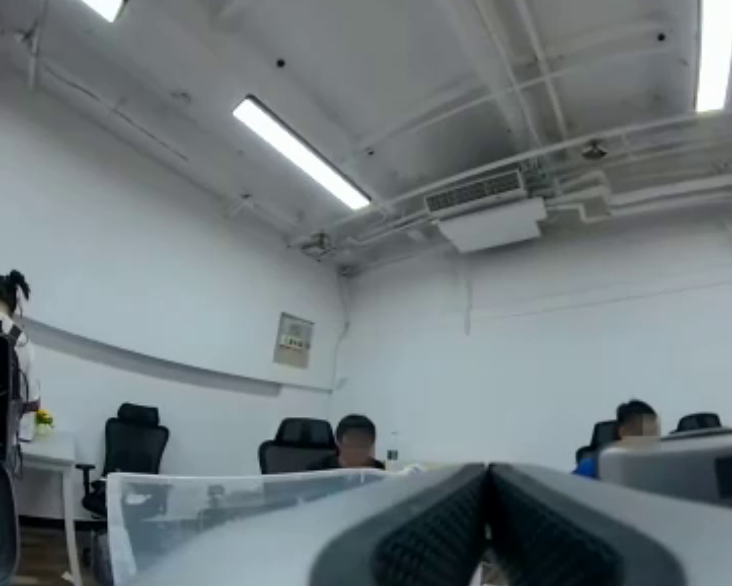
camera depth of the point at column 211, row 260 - 3.1 metres
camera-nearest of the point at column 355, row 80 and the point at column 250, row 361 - the point at column 355, row 80
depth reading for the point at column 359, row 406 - 3.4 metres
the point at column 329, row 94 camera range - 2.3 metres
